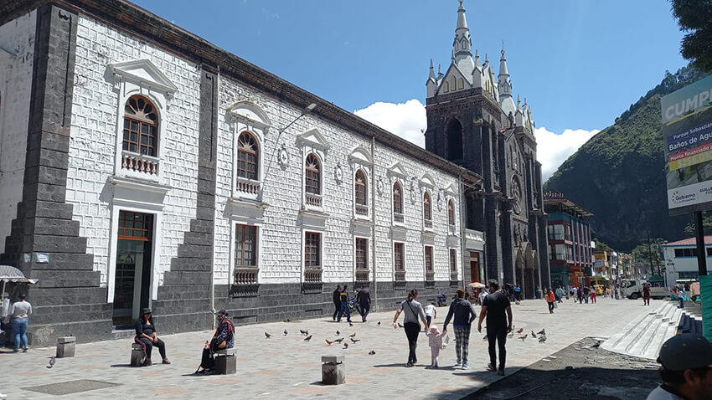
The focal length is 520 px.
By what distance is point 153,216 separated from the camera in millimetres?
15719

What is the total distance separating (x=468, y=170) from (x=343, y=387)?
1304 inches

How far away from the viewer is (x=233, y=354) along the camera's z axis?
9.48 m

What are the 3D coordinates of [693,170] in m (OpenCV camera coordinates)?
(7.31, -0.64, 11.23)

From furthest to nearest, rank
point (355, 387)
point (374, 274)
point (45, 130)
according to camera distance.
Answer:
1. point (374, 274)
2. point (45, 130)
3. point (355, 387)

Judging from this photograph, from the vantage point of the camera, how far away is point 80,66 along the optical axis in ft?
46.2

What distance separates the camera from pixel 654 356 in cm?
1271

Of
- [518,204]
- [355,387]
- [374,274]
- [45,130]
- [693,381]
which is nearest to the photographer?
[693,381]

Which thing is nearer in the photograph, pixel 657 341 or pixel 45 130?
pixel 45 130

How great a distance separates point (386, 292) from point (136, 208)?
15.6 metres

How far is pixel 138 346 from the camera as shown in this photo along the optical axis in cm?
1015

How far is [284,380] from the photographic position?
885 cm

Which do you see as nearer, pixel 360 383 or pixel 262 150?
pixel 360 383

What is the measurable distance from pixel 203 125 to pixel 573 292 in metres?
43.3

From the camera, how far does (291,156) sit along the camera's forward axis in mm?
21562

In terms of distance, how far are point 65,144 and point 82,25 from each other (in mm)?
3430

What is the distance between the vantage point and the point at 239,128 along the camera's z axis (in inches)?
749

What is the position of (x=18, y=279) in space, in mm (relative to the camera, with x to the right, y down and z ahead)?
(-7867, 1867, 12086)

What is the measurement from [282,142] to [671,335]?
51.6ft

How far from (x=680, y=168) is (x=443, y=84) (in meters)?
34.7

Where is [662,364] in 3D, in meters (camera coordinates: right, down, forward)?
(1.56, 0.84, 2.64)

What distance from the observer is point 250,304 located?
736 inches

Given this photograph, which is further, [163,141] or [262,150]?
[262,150]
